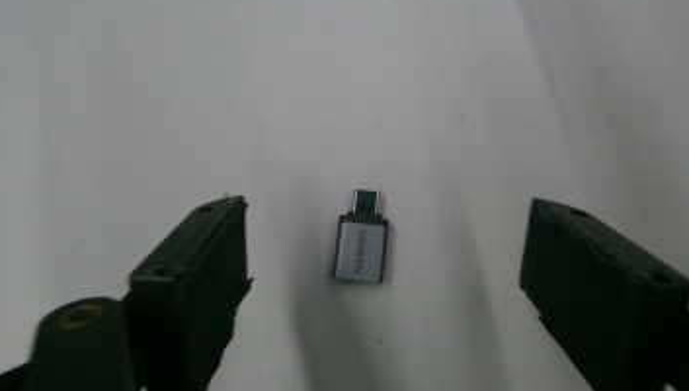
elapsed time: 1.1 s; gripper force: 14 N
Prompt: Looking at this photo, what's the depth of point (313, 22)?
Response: 14.3 cm.

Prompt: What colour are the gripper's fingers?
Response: The gripper's fingers are black.

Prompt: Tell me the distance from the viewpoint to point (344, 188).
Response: 13.2 cm.

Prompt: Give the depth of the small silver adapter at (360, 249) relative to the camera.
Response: 12.2 cm.

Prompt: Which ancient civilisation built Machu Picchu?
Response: Machu Picchu was built by the Inca.

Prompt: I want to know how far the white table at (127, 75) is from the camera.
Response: 14.3 cm.

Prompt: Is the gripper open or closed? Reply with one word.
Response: Open

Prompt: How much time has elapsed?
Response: 1.1 s

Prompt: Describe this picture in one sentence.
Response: A small grey UGREEN adapter with a metal plug lies on a plain white surface between two dark gripper fingers.

